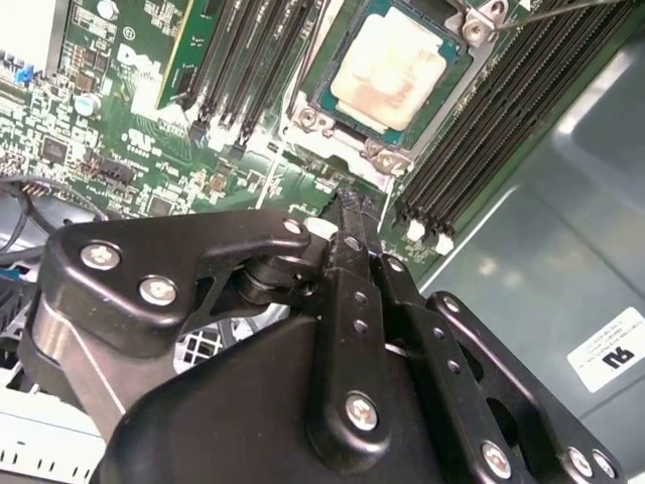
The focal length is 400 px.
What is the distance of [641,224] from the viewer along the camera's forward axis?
14.8 cm

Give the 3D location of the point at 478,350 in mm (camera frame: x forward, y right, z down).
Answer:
(105, 42, 29)

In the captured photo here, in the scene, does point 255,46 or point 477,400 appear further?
point 255,46

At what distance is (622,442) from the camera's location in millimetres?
125

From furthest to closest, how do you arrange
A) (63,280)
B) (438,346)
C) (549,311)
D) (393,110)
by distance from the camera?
(393,110), (549,311), (438,346), (63,280)

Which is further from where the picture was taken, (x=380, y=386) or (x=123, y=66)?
(x=123, y=66)

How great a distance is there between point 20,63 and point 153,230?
16.2cm

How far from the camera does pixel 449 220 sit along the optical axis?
23.1 centimetres

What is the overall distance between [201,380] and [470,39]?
180 mm

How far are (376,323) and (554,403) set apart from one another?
4.9cm

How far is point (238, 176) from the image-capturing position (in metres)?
0.217

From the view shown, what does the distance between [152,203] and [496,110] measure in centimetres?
18.9

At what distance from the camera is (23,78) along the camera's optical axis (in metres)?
0.184

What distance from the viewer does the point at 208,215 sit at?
0.099 m

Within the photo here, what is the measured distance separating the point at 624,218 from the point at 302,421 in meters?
0.156

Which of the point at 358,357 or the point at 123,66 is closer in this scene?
the point at 358,357

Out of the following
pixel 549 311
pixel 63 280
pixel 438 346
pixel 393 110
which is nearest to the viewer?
pixel 63 280

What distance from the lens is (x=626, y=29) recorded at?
7.11 inches

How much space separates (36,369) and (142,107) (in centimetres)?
15.3

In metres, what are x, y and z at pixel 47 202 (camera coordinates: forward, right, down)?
(0.235, -0.162, -0.023)

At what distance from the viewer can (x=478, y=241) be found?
0.745ft

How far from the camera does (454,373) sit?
0.271 feet

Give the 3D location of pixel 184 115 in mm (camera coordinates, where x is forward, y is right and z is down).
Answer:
(191, -65, -60)
